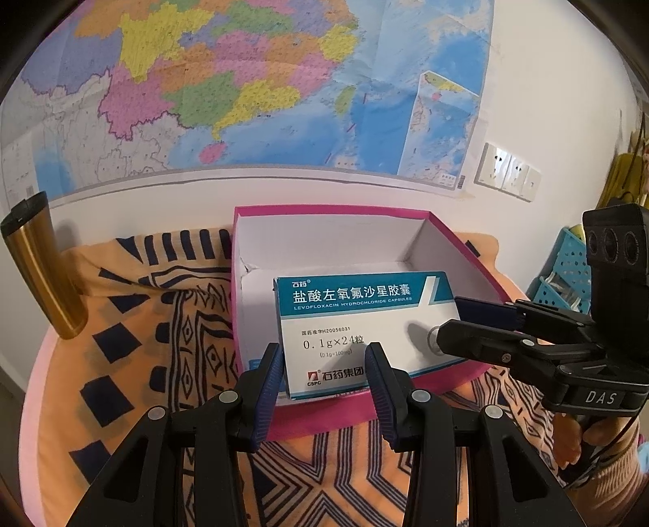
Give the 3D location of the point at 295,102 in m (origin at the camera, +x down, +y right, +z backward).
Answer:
(-0.231, -0.038, -0.253)

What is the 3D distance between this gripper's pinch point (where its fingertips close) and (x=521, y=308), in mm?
139

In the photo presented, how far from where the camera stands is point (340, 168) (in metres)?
0.329

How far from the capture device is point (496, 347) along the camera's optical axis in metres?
0.095

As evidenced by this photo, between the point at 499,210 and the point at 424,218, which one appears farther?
the point at 499,210

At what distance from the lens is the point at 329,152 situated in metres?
0.310

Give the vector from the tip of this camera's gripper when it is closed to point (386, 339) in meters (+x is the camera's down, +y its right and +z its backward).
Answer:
(-0.005, 0.033, 0.000)

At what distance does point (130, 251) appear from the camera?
0.910 ft

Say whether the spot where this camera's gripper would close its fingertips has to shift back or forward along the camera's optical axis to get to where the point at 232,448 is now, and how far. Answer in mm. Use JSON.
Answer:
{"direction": "back", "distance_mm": 73}

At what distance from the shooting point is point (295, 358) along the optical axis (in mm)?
117

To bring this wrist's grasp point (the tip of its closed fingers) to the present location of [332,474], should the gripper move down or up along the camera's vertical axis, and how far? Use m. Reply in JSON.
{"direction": "down", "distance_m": 0.132}

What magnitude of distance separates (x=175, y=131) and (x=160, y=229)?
15.0 cm

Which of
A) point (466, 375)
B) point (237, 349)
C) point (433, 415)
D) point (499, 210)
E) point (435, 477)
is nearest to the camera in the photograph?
point (435, 477)

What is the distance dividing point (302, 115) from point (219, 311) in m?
0.273

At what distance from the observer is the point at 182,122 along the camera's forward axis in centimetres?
22.8

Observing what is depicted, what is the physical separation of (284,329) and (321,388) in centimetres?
3.4

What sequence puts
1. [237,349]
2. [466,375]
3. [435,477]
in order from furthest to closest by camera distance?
[466,375] → [237,349] → [435,477]

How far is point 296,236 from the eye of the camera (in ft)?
1.082

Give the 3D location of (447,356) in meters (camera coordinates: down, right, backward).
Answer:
(0.043, 0.074, -0.134)

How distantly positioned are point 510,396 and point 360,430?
0.221m

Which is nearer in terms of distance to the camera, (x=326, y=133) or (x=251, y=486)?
(x=251, y=486)

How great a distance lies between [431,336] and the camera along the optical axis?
0.443 ft

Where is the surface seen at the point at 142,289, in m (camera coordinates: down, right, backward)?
(0.006, -0.268, -0.296)

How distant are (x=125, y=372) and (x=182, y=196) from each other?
244mm

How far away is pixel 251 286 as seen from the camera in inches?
12.86
